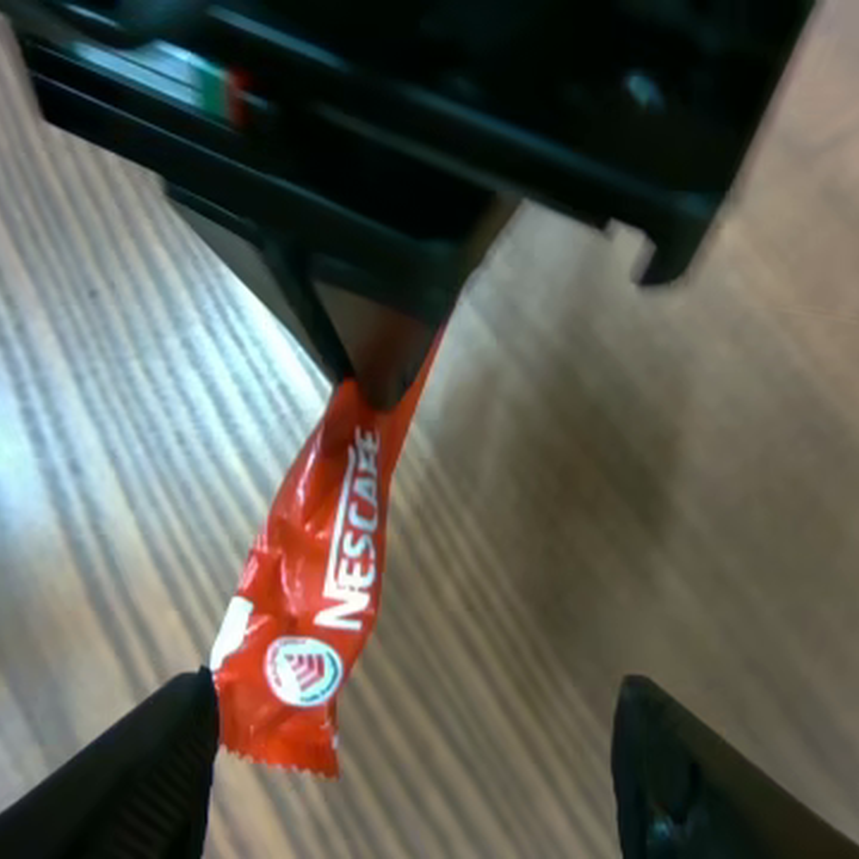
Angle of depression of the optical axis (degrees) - 74 deg
